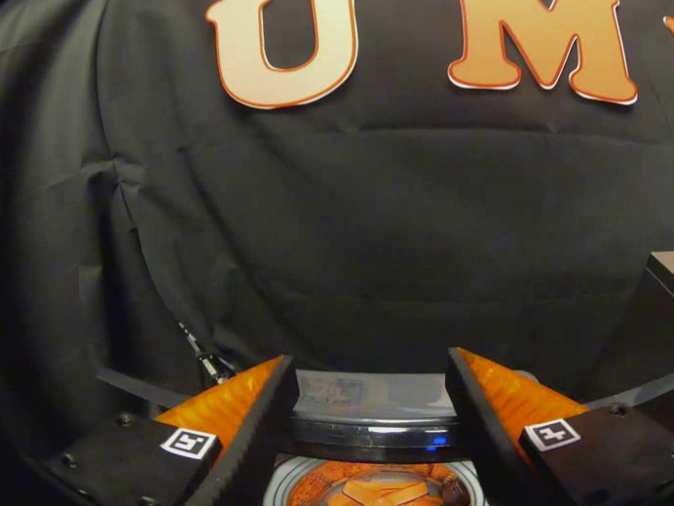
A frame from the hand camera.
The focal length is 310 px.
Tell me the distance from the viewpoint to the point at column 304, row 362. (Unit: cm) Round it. 85
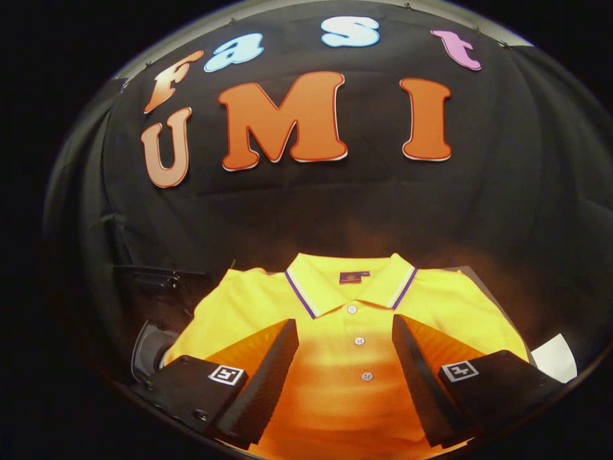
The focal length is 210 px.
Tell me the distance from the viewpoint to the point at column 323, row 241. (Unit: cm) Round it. 66
